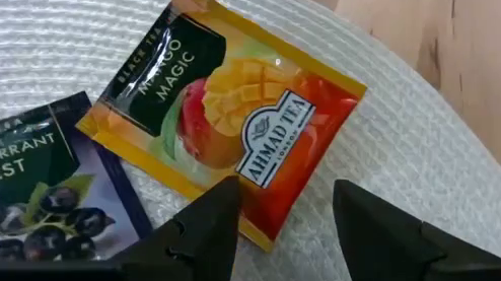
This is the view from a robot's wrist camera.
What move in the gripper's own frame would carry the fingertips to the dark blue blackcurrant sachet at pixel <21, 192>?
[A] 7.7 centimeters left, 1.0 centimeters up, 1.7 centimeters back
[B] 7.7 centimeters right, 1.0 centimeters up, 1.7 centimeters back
A
